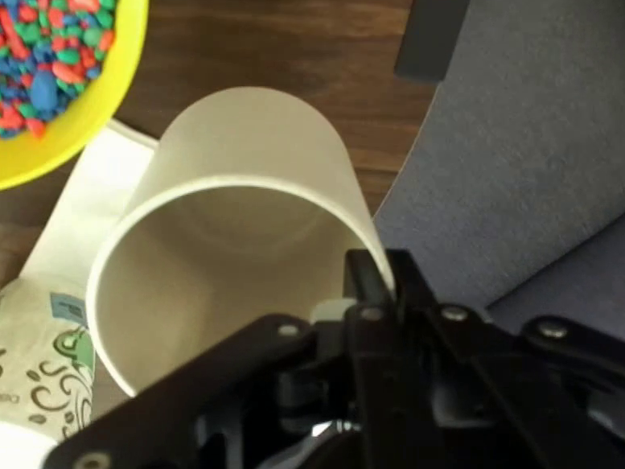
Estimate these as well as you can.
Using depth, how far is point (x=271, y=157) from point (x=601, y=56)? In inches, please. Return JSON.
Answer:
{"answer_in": 41}
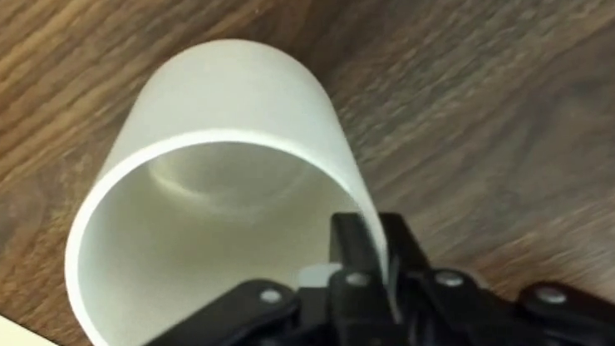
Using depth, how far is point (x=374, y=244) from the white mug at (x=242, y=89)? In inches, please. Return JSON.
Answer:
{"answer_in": 2}
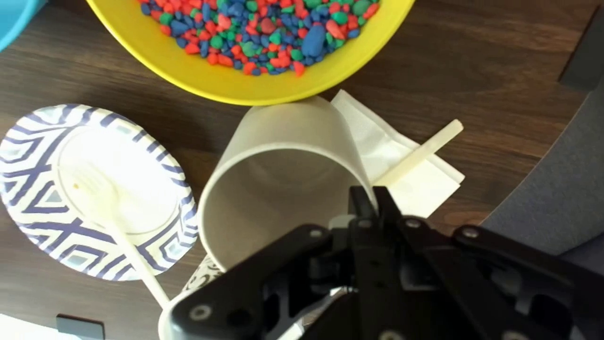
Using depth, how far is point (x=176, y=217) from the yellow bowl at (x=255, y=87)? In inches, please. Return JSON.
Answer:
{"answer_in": 6}
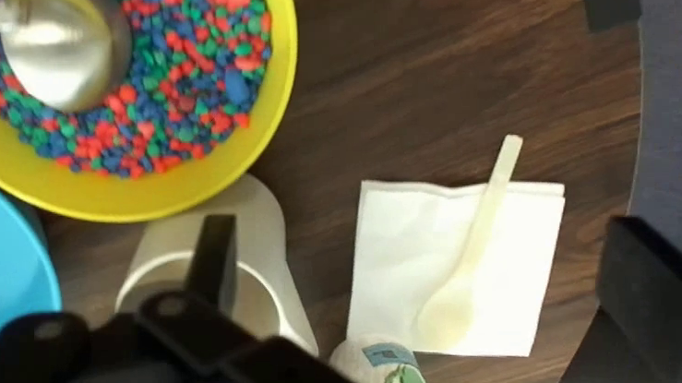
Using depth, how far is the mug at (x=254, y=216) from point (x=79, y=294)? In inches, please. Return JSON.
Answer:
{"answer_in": 6}
